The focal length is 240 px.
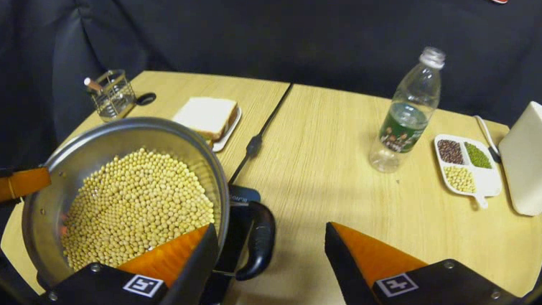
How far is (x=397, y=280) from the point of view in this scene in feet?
0.24

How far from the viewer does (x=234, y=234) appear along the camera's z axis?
257 mm

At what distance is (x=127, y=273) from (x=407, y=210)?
35.3cm

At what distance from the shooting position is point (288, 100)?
1.663ft

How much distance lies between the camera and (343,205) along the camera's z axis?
0.32 meters

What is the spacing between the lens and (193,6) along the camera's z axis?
1.599 feet

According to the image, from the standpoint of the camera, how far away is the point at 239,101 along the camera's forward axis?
507 millimetres

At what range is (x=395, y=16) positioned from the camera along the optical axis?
1.215 ft

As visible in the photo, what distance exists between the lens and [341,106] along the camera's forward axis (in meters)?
0.48

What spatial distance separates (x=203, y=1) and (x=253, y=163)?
50.7 centimetres

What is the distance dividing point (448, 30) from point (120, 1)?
38.72 inches

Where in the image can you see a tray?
[467, 164]

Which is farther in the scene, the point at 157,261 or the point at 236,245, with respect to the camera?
the point at 236,245

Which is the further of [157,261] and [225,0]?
[225,0]

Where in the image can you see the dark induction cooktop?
[237, 219]

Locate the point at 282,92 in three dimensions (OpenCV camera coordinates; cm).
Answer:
(2.8, -16.0, 52.7)

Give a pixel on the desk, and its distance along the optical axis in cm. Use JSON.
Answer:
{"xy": [313, 182], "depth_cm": 35.1}

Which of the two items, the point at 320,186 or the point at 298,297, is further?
the point at 320,186

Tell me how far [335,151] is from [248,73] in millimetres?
415

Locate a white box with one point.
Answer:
(539, 157)

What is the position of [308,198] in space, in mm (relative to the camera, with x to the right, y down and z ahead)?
(55, 78, 331)
